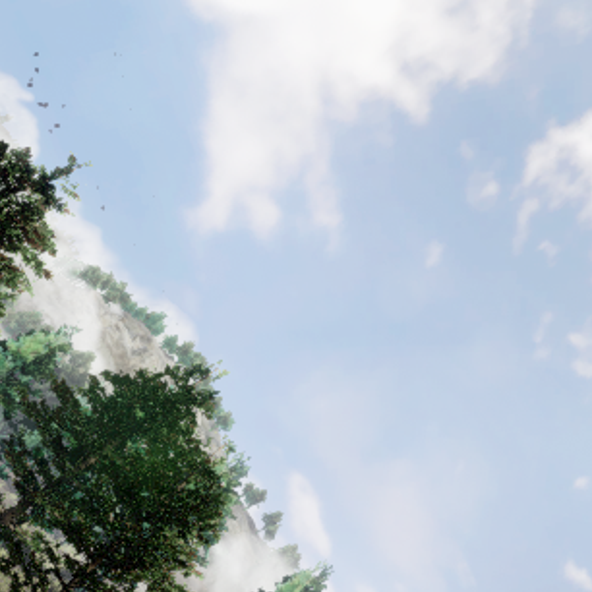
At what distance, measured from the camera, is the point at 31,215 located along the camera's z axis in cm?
2225

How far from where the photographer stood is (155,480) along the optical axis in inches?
604

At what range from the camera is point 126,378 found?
2691 centimetres

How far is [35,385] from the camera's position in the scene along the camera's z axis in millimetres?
81946

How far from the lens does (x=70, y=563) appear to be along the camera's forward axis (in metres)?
16.1

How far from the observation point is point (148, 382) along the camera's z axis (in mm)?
26935
